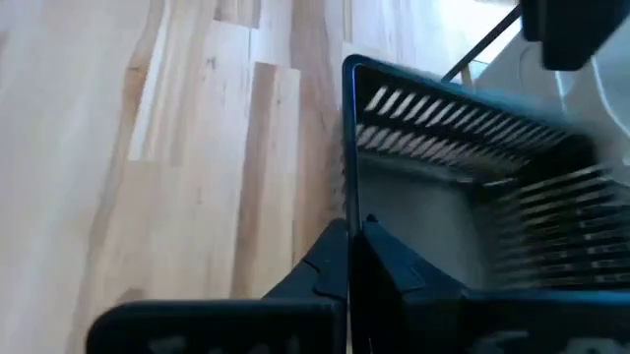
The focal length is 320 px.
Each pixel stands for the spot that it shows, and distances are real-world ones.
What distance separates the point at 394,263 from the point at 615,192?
21.0 cm

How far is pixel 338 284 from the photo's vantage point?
0.208 feet

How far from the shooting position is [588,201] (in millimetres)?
212

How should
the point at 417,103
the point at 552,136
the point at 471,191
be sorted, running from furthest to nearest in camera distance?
the point at 471,191
the point at 552,136
the point at 417,103

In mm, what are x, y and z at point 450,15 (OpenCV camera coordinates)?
(170, -212, 412)

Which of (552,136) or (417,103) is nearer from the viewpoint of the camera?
(417,103)

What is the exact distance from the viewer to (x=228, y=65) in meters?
0.298

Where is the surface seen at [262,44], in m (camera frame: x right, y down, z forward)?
(-0.056, -0.132, 0.316)

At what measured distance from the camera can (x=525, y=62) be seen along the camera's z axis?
0.870 ft

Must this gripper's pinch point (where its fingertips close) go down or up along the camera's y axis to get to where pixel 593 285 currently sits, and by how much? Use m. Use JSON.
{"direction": "down", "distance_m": 0.051}

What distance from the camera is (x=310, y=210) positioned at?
0.905 ft

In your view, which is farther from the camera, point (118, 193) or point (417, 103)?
point (118, 193)

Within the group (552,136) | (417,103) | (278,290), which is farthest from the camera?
(552,136)

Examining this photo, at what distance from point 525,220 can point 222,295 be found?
0.784 ft

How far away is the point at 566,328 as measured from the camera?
3.5 centimetres

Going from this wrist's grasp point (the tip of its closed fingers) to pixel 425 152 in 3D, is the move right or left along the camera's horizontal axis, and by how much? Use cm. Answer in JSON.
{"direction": "right", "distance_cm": 6.3}

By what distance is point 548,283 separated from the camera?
230 millimetres

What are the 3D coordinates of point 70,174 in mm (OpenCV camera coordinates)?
(-182, -3, 232)

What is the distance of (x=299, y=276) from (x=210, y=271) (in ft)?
0.642

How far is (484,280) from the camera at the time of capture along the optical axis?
0.813ft

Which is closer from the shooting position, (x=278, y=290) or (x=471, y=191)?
(x=278, y=290)

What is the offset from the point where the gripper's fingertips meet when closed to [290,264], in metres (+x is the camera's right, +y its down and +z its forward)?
(-0.033, 0.051, 0.148)

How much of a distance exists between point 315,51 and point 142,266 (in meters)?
0.253

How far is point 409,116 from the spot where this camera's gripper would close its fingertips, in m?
0.103

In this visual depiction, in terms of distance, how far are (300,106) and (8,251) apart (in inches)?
9.46

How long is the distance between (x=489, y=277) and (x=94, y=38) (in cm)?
38.1

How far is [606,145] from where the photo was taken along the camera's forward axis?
0.201 m
